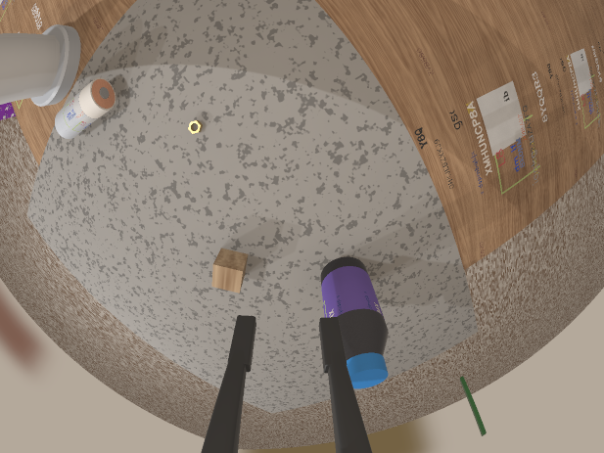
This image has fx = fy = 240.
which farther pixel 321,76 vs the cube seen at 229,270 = The cube seen at 229,270.
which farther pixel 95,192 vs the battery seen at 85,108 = Pixel 95,192.
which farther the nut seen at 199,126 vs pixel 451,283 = Pixel 451,283.
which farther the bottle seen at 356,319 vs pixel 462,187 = Pixel 462,187.
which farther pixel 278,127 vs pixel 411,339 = Pixel 411,339.
